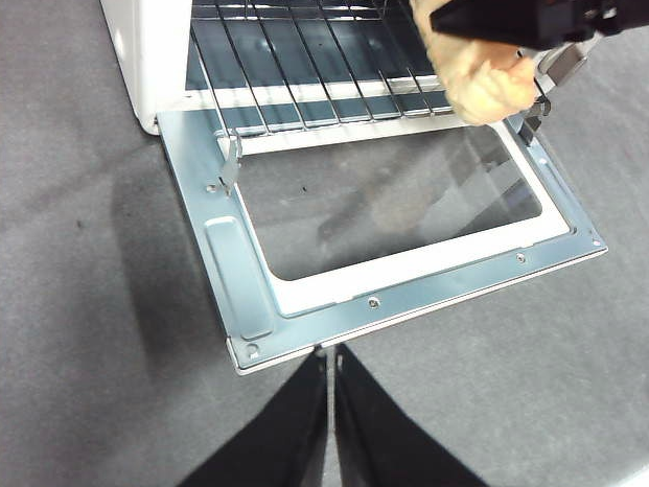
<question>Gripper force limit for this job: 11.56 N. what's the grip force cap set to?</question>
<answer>11.56 N</answer>
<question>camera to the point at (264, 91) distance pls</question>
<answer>31.9 cm</answer>
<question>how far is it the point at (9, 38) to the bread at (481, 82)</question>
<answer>31.9 cm</answer>
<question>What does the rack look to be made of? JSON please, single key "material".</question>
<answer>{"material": "metal wire"}</answer>
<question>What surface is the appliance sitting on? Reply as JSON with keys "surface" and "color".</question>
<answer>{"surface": "flat, plain floor or tabletop", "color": "dark gray"}</answer>
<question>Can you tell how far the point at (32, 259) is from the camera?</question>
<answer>26.9 cm</answer>
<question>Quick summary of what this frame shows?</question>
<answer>A dark gripper holds a light tan, bread-like item over the wire rack of a small white oven whose door is folded open.</answer>
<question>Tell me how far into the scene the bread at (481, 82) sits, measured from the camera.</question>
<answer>28.9 cm</answer>
